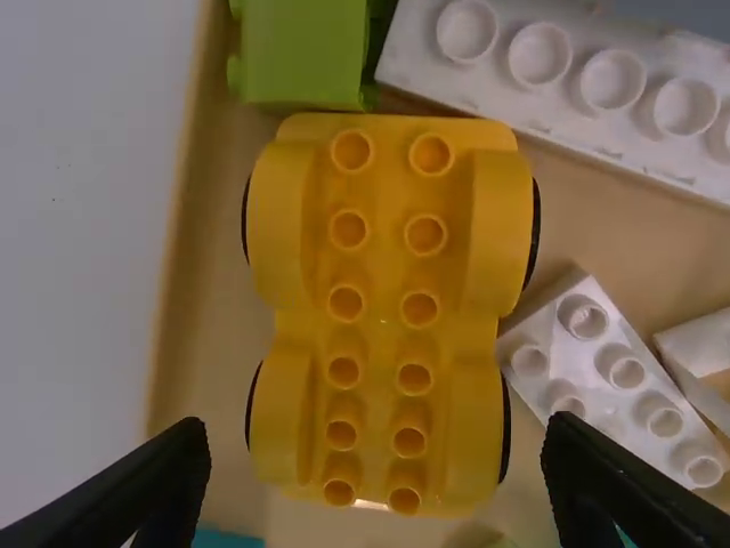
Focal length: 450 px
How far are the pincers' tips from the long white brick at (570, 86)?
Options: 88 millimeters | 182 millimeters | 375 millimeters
88 millimeters
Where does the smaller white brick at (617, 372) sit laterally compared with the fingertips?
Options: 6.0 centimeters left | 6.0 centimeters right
6.0 centimeters right
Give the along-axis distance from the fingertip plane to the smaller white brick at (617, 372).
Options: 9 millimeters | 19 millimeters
19 millimeters
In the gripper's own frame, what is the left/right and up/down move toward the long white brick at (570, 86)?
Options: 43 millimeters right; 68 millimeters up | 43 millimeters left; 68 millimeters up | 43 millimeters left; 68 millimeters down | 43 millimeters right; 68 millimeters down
43 millimeters right; 68 millimeters up
